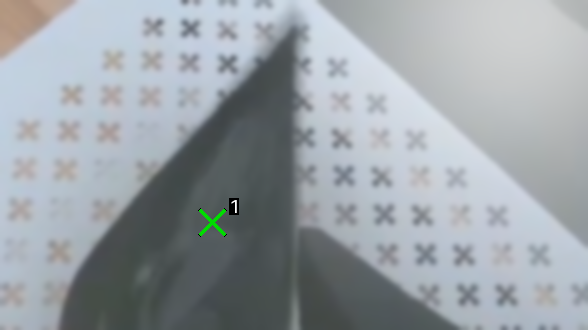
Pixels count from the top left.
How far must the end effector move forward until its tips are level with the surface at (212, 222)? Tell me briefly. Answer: 3.0 cm forward.
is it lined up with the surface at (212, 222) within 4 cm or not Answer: Yes.
